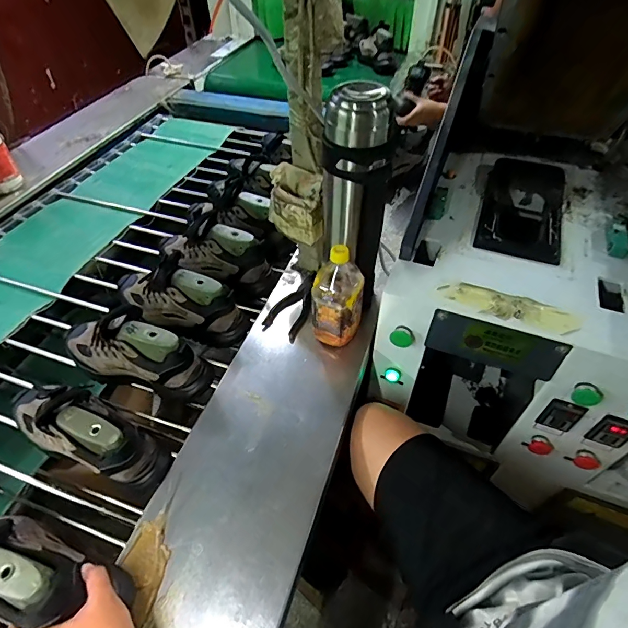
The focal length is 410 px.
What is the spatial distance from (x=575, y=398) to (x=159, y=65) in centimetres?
230.4

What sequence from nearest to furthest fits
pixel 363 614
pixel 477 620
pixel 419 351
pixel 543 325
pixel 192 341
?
1. pixel 477 620
2. pixel 543 325
3. pixel 419 351
4. pixel 192 341
5. pixel 363 614

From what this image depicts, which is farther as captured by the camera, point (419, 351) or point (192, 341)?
point (192, 341)

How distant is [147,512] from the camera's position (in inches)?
23.14

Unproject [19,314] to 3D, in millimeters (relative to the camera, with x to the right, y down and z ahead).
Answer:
(-661, 2, 919)

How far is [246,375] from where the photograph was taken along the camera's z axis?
0.768m

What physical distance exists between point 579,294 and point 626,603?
54.6 cm

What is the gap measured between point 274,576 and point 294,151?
692mm

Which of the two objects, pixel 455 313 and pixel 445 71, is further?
pixel 445 71

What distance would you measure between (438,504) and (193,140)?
1.563m

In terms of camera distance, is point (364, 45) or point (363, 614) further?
point (364, 45)

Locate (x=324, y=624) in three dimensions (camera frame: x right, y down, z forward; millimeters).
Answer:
(32, 911, 1164)

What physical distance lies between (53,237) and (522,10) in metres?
1.220

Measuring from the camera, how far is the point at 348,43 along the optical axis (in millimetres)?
2312

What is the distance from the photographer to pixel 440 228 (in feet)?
2.691

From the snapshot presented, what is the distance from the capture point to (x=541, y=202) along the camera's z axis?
0.959 meters

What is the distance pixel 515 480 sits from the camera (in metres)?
0.967

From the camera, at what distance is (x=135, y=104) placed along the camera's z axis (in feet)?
5.931

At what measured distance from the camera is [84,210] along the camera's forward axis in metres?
1.279

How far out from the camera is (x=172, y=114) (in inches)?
71.61

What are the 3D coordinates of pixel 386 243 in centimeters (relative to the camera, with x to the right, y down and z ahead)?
(19.0, -18.2, 106.2)

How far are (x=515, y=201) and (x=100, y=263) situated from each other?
105.4cm

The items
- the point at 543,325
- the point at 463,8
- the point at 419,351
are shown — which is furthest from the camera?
the point at 463,8
